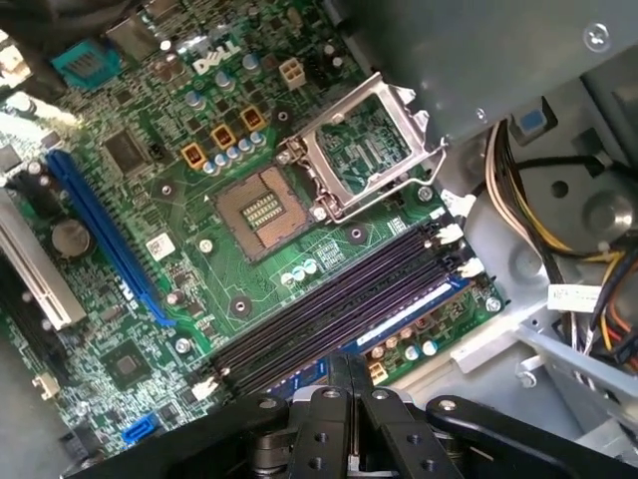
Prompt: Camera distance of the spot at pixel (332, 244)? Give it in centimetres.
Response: 21.5cm

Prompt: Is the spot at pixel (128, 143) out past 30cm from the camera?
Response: no

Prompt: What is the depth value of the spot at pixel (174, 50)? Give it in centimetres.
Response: 20.8cm

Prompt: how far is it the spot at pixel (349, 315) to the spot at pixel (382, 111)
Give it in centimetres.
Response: 11.1cm

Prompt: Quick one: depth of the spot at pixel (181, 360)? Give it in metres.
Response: 0.217m

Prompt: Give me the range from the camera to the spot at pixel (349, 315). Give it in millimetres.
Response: 211mm

